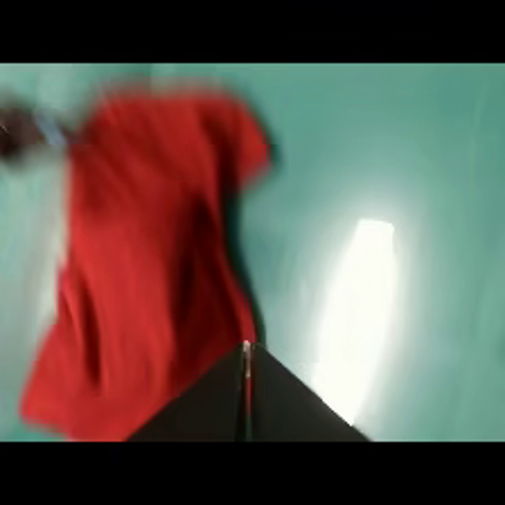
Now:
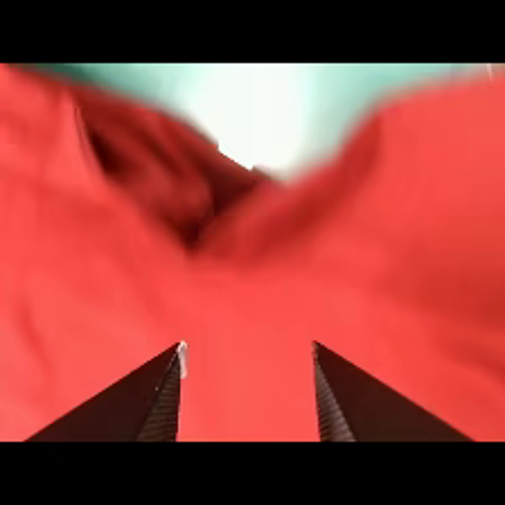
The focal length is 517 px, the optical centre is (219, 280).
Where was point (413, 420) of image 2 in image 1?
on the gripper
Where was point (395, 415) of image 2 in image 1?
on the gripper
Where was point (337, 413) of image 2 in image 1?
on the gripper
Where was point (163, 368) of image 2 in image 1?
on the gripper
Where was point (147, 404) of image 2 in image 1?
on the gripper
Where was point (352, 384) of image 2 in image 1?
on the gripper
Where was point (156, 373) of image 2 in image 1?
on the gripper
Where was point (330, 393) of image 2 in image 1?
on the gripper
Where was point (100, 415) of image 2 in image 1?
on the gripper
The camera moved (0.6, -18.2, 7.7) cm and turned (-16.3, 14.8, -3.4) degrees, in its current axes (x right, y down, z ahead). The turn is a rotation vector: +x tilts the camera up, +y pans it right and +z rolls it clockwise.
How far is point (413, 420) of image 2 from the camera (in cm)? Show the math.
In image 1: it moves with the camera, so can't triangulate
Estimated depth ≈ 10.9 cm
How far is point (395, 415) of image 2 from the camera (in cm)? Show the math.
In image 1: it moves with the camera, so can't triangulate
Estimated depth ≈ 11.1 cm
